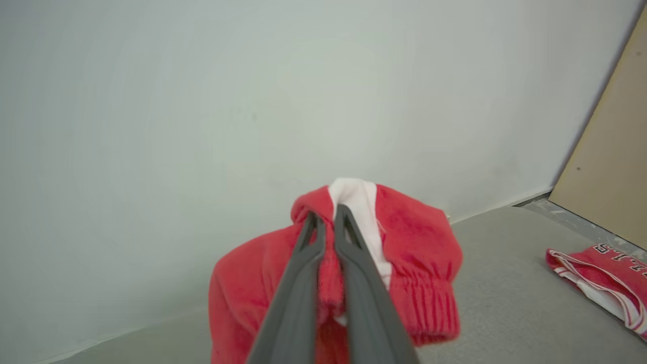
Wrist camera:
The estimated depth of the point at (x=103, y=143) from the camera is 17 inches.
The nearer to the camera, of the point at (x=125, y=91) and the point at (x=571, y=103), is the point at (x=125, y=91).
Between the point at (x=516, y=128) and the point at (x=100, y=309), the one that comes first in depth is the point at (x=100, y=309).
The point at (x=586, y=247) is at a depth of 20 inches.
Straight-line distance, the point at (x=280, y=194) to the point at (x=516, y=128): 30 inches.
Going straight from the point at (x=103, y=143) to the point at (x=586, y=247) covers 39 inches.
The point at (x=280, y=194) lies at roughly 24 inches from the camera.
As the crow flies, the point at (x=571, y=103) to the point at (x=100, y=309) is 60 inches.
